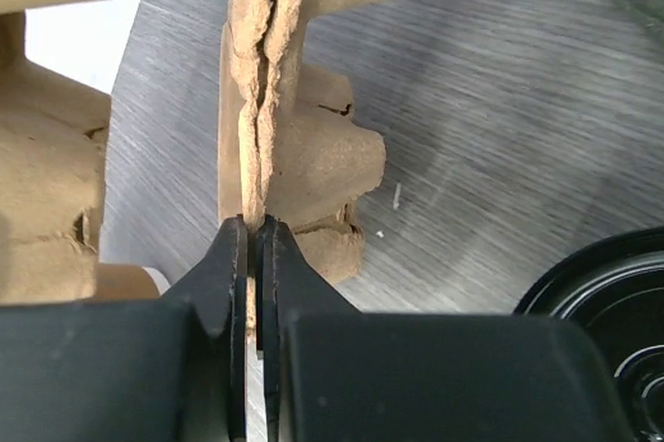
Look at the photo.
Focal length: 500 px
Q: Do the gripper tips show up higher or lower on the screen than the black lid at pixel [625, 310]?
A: Higher.
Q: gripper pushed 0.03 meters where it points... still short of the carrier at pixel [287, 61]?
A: Nope.
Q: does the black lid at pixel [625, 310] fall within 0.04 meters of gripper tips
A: Nope.
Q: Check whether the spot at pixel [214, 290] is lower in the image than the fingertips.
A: Yep.
